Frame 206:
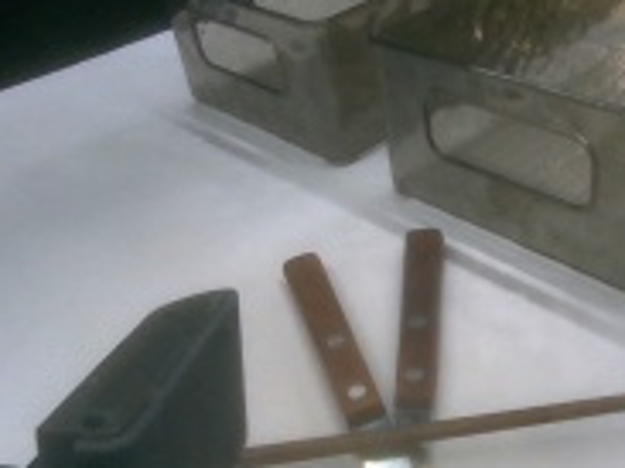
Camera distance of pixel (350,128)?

approximately 38.6 centimeters

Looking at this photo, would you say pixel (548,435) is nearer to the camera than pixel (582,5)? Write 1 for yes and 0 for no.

1

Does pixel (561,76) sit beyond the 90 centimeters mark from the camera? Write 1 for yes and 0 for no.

0

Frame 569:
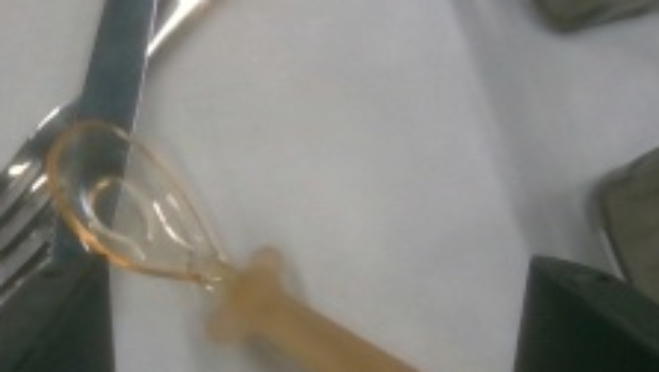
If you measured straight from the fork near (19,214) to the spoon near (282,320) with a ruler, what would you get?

approximately 6.9 centimeters

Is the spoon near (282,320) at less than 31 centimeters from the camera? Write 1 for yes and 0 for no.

1

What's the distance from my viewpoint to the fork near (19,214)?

approximately 15.0 centimeters

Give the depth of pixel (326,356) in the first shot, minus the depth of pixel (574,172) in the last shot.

6.7 centimeters

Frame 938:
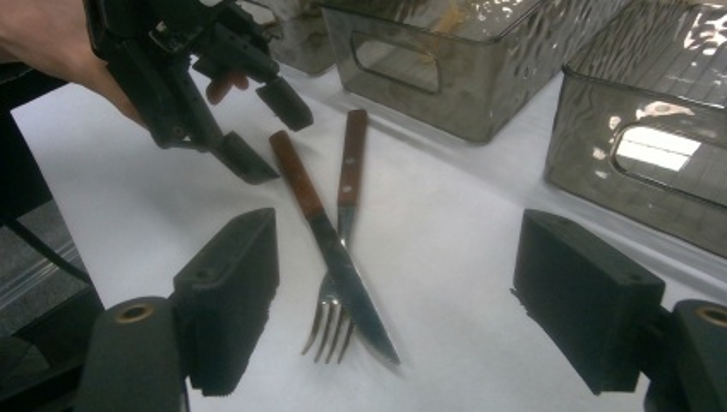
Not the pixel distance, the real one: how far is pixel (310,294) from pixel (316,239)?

approximately 3.5 centimeters

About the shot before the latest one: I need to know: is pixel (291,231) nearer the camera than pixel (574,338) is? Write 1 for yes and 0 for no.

0

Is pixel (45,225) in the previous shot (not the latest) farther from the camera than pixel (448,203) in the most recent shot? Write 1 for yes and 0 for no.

0

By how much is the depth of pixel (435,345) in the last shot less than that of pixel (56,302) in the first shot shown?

15.6 centimeters

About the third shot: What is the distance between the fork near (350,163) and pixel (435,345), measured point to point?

approximately 13.5 centimeters

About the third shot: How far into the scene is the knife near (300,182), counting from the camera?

approximately 25.8 centimeters

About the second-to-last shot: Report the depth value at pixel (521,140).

approximately 19.2 centimeters

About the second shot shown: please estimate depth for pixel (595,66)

approximately 20.6 centimeters

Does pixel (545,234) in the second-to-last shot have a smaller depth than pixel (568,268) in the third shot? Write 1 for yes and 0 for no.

0

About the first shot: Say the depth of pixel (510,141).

approximately 29.3 centimeters

